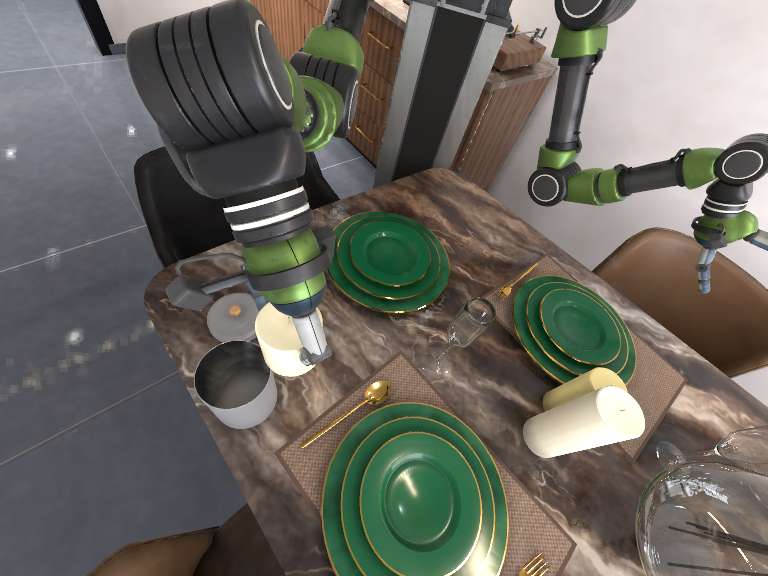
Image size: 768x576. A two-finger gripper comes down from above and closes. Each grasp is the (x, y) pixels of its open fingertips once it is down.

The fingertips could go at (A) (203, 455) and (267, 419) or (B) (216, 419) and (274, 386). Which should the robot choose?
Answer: B

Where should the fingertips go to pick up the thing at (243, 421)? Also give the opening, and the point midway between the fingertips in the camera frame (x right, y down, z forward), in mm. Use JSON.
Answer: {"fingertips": [[215, 419], [276, 392]], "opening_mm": 90, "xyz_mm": [-206, 177, 506]}

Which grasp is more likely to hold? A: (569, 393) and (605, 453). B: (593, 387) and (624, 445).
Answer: B

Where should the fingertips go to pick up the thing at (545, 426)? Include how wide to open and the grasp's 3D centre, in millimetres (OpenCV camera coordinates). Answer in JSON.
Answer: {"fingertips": [[590, 387], [625, 446]], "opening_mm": 90, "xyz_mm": [345, 197, 520]}

